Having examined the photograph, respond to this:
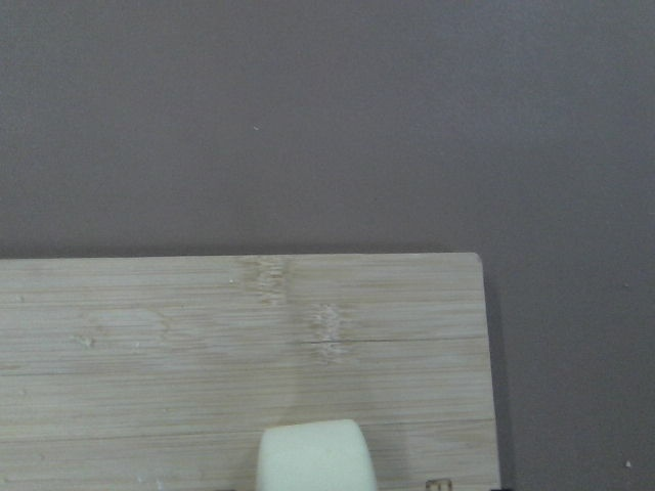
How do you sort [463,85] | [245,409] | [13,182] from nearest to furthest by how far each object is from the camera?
[245,409] < [13,182] < [463,85]

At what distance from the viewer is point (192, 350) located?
17.7 cm

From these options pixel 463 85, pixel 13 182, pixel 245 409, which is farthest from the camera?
pixel 463 85

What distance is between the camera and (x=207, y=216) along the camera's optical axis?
20.2 cm

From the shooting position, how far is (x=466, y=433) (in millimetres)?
183

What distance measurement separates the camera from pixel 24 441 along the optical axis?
0.546 ft

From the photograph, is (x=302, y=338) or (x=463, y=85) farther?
(x=463, y=85)

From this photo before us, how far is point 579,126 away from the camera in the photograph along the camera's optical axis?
226mm

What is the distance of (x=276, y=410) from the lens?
17.6cm

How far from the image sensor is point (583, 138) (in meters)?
0.23

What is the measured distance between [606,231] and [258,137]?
16.4cm

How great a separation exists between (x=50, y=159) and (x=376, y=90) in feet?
0.47

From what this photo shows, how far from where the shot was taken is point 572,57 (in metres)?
0.23

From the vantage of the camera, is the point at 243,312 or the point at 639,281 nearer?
the point at 243,312

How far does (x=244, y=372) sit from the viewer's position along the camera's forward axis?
0.582ft

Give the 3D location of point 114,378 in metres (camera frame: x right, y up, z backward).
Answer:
(-0.078, -0.047, -0.173)

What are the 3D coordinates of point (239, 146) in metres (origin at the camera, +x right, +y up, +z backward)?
(-0.039, 0.045, -0.209)

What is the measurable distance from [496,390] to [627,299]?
0.245 ft

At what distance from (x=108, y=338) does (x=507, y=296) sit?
0.534ft

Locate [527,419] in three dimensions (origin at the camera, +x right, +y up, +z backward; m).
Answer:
(0.084, -0.072, -0.200)

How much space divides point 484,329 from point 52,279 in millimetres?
166

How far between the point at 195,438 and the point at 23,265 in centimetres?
9.1

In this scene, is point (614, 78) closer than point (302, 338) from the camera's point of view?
No
